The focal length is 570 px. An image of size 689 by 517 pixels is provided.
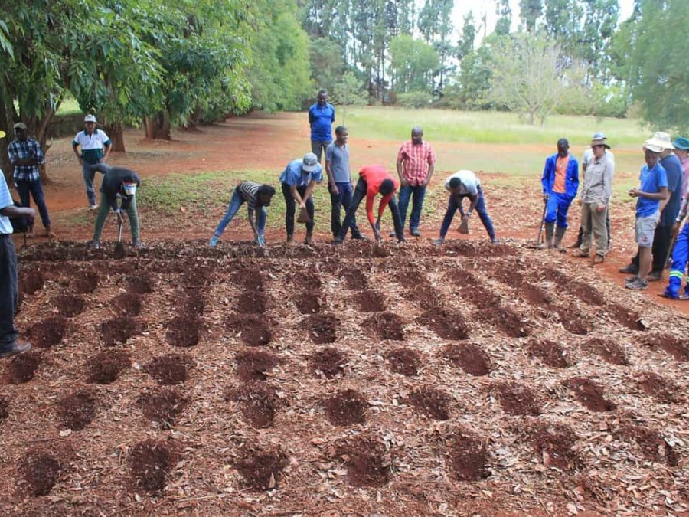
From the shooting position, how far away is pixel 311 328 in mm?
5347

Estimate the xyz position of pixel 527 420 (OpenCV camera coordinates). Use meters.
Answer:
(1.26, 1.11, 3.93)

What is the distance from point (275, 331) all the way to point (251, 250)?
2355mm

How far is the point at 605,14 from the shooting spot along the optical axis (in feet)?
213

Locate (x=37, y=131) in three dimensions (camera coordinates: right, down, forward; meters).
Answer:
(-5.37, -2.23, 9.88)

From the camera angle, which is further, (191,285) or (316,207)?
(316,207)

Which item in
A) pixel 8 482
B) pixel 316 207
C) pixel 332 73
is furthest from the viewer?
pixel 332 73

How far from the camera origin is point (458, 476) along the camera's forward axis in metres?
3.45

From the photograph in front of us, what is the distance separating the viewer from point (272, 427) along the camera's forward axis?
3.84 meters

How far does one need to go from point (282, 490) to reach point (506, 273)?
442 centimetres

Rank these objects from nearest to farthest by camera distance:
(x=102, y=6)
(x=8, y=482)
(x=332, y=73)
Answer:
(x=8, y=482)
(x=102, y=6)
(x=332, y=73)

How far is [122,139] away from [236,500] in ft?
54.3

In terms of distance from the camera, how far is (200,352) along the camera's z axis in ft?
15.8

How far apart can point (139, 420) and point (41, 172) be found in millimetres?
10728

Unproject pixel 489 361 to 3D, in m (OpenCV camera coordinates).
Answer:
(1.21, 0.86, 4.78)

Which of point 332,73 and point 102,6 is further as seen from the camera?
point 332,73

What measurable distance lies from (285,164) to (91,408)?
1284 centimetres

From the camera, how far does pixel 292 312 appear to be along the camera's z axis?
5.71 metres

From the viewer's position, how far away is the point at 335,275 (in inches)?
262

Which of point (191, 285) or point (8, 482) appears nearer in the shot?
point (8, 482)

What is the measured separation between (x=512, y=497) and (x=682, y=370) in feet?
7.71

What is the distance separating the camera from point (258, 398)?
4.13 meters

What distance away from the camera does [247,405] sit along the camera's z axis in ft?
13.3
